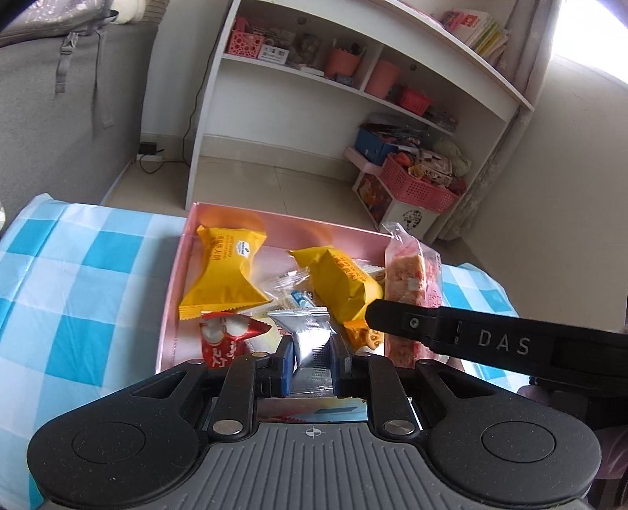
### Is it the silver packet @ 310,333 or the shelf @ 353,78 that's closer to the camera?
(a) the shelf (b) the silver packet
b

### Is it the spot at pixel 74,319 or the spot at pixel 109,211 that's closer to the camera?
(a) the spot at pixel 74,319 (b) the spot at pixel 109,211
a

### Is it the spot at pixel 427,140 or the spot at pixel 459,387 that's closer to the camera?
(a) the spot at pixel 427,140 (b) the spot at pixel 459,387
b

### Is it the spot at pixel 400,56 or the spot at pixel 183,342 that's closer to the camera?
(a) the spot at pixel 400,56 (b) the spot at pixel 183,342
b

### The shelf @ 353,78 from the silver packet @ 310,333, distance?
(a) 41.6 inches (b) 59.6 inches
a

